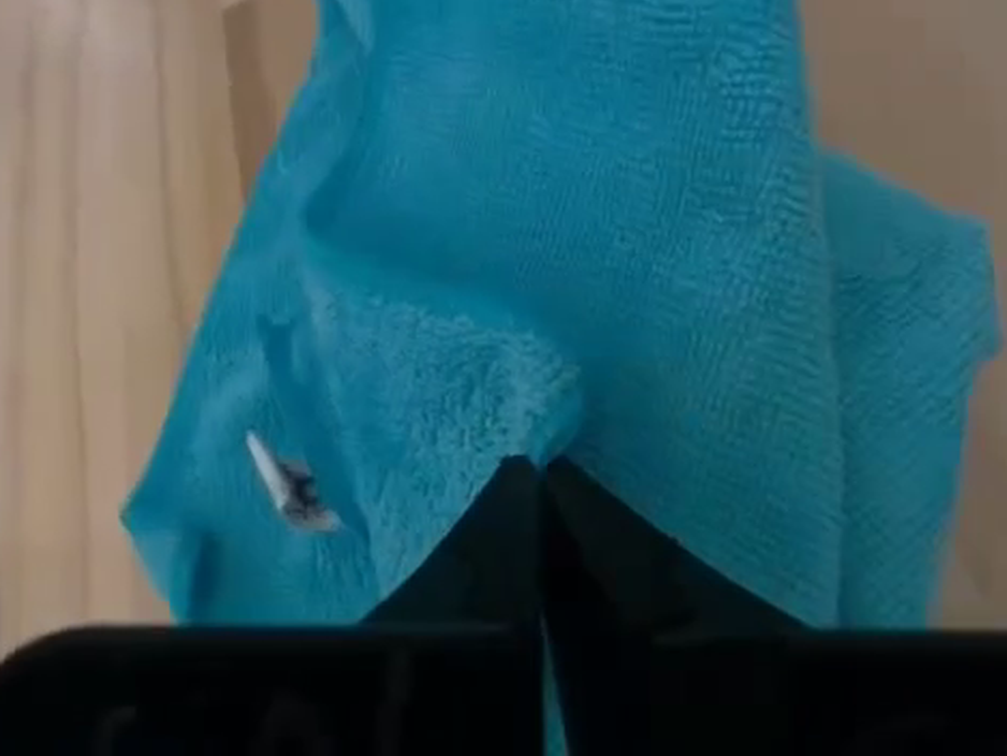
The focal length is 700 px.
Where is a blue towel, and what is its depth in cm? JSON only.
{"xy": [651, 306], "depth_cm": 12.5}
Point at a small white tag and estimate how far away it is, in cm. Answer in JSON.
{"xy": [290, 488], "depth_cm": 15.5}
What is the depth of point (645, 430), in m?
0.123
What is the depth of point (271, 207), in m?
0.179
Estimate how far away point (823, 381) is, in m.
0.113
